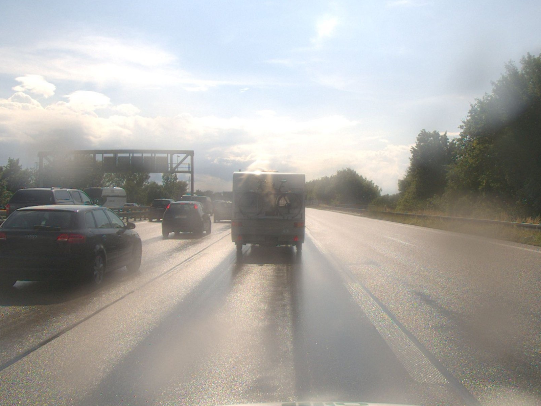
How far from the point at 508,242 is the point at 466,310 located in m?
15.7

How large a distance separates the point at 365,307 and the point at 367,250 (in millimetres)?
10203

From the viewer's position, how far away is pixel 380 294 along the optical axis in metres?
9.14

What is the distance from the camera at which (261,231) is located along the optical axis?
15.7 metres

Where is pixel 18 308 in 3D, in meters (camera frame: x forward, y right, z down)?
(8.04, -3.63, 1.45)

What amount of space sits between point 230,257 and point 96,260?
21.4 ft

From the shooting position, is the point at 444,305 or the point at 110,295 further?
the point at 110,295

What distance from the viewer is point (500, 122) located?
1244 inches

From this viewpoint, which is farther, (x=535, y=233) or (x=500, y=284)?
(x=535, y=233)

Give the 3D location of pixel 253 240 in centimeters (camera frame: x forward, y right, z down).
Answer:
(1581, -50, 102)

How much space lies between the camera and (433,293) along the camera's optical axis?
9.32m

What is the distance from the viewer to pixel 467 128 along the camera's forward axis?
40130 mm

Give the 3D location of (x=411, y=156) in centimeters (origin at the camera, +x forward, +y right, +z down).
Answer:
(5538, 1449, -451)

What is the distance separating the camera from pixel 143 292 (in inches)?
371

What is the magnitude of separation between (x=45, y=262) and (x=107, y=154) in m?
68.8

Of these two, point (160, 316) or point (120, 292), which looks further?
point (120, 292)

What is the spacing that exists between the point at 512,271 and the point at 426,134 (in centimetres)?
4573

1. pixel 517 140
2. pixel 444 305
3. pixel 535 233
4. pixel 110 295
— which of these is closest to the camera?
pixel 444 305

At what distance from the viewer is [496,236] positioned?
2535cm

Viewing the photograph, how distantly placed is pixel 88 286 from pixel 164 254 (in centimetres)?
713

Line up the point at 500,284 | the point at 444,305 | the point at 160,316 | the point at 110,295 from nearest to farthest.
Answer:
the point at 160,316 < the point at 444,305 < the point at 110,295 < the point at 500,284

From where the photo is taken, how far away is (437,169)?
174 ft

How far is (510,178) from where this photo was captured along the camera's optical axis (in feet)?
111
